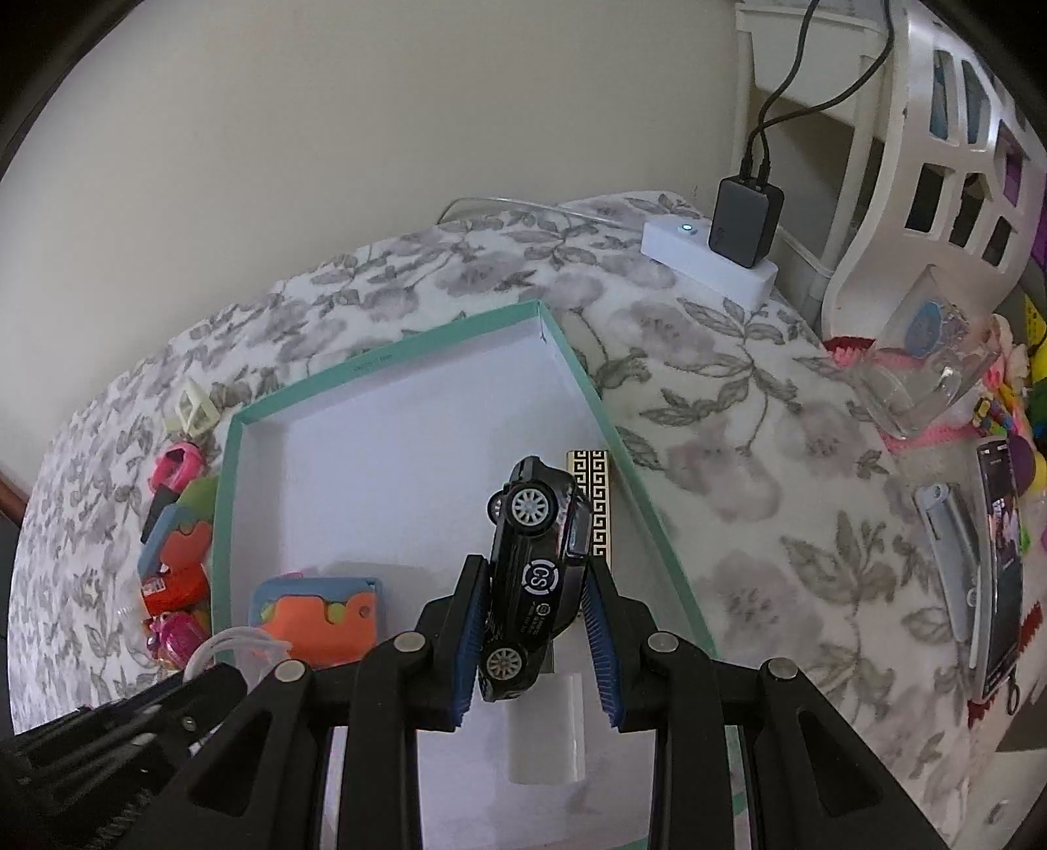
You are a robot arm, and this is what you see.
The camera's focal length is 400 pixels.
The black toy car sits 11 cm from the camera.
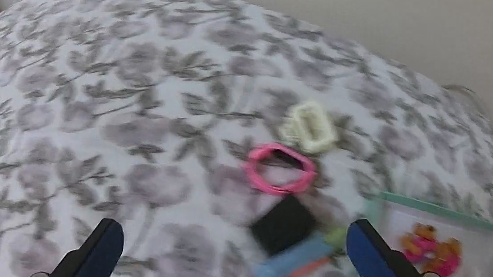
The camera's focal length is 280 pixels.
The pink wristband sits 27 cm from the camera.
